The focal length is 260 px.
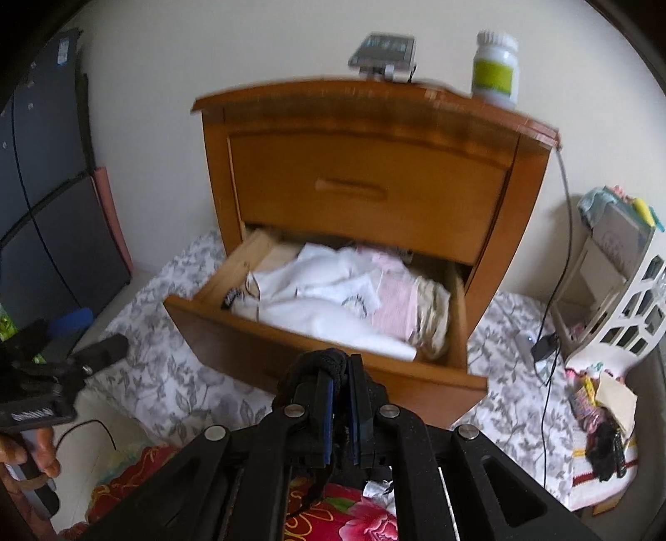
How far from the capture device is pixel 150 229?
1108mm

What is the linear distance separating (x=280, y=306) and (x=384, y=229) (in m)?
0.176

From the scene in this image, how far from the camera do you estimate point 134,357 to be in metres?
0.484

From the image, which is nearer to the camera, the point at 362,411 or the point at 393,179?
the point at 362,411

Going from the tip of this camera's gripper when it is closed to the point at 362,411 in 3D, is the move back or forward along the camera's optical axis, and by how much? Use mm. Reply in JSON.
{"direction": "back", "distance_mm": 51}

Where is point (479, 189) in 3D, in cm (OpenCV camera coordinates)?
(17.5, -12.7, 26.1)

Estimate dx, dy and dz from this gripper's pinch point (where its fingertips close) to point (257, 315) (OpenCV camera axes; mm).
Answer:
(-84, -13, 127)

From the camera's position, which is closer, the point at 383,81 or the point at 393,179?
the point at 383,81

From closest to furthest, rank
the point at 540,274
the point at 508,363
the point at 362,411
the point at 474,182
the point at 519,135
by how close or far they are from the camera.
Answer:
the point at 362,411 → the point at 519,135 → the point at 474,182 → the point at 508,363 → the point at 540,274

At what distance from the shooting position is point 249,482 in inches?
1.82

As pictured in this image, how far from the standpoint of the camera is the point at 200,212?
92.6 cm

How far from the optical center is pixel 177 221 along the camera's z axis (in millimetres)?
1002

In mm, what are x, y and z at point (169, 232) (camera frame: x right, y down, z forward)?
(-854, -307, 1073)

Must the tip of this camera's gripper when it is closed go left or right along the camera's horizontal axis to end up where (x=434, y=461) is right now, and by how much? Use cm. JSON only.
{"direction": "right", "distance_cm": 2.4}

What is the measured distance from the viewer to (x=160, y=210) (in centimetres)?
99.1

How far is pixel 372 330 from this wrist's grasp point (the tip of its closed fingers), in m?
0.162

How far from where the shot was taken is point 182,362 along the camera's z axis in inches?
19.53

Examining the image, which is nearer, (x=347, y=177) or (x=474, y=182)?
(x=474, y=182)

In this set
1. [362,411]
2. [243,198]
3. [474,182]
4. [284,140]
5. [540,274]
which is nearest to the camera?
[362,411]

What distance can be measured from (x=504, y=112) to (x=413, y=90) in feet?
0.324

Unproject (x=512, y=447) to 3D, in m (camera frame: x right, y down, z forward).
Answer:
(0.358, 0.316, 0.361)

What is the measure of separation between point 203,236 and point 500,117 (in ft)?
3.240

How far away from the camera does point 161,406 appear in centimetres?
41.0

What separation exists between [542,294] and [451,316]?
640mm

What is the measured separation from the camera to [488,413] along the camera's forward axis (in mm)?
426

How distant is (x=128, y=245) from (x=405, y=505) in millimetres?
1929

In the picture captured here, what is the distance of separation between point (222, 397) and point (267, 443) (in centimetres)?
47.3
